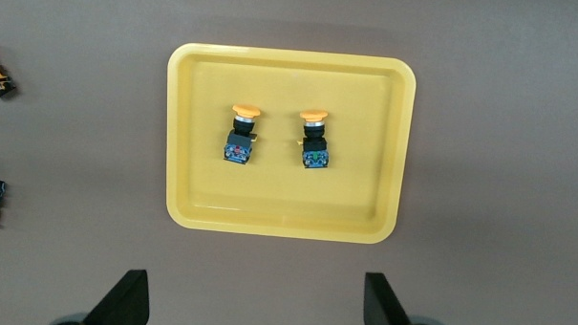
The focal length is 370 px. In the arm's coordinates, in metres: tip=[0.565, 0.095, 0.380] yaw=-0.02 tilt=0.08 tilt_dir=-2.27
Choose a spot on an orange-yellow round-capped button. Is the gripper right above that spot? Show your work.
Orange-yellow round-capped button: pixel (246, 111)
Going straight down, the gripper lands at: (288, 140)
Error right in the picture ≈ -0.057 m
Error up in the picture ≈ 0.045 m
Picture right, in the arm's axes = (cos(yaw), sin(yaw)) = (cos(-0.02), sin(-0.02)) = (1.000, -0.020)
Picture up, in the arm's axes = (-sin(yaw), cos(yaw)) = (0.020, 1.000)
Move = error right · picture right + error up · picture up = -0.057 · (1.000, -0.020) + 0.045 · (0.020, 1.000) = (-0.056, 0.046) m
Target = tip + move = (0.565, 0.095) + (-0.056, 0.046) = (0.509, 0.141) m
Length of the move = √((-0.056)² + 0.046²) = 0.072 m
Lined up (within 0.02 m)? 0.072 ≥ 0.02, so no
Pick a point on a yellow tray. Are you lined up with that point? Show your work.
Yellow tray: pixel (345, 202)
Going straight down, the gripper lands at: (288, 140)
Error right in the picture ≈ 0.085 m
Error up in the picture ≈ -0.095 m
Picture right, in the arm's axes = (cos(yaw), sin(yaw)) = (cos(-0.02), sin(-0.02)) = (1.000, -0.020)
Picture up, in the arm's axes = (-sin(yaw), cos(yaw)) = (0.020, 1.000)
Move = error right · picture right + error up · picture up = 0.085 · (1.000, -0.020) + (-0.095) · (0.020, 1.000) = (0.083, -0.097) m
Target = tip + move = (0.565, 0.095) + (0.083, -0.097) = (0.648, -0.002) m
Length of the move = √(0.083² + (-0.097)²) = 0.128 m
Lined up (within 0.02 m)? 0.128 ≥ 0.02, so no
